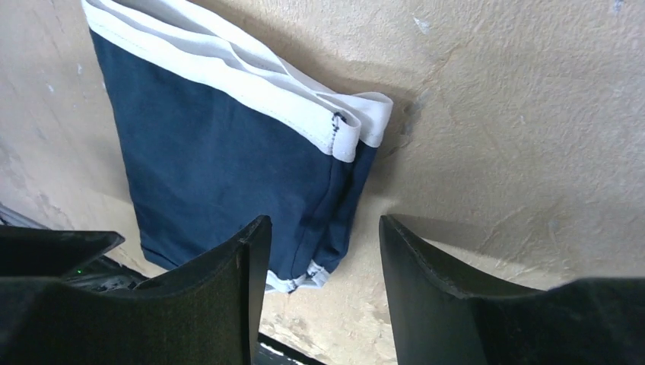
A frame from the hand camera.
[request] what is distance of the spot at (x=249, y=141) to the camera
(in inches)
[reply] 6.0 in
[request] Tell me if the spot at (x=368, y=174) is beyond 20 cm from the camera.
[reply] no
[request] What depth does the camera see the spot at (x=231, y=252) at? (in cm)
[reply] 9.7 cm
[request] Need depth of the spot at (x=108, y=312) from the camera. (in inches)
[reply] 1.7 in
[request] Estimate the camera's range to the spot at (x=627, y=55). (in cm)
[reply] 8.1 cm
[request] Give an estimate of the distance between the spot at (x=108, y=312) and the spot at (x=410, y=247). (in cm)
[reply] 7.9 cm
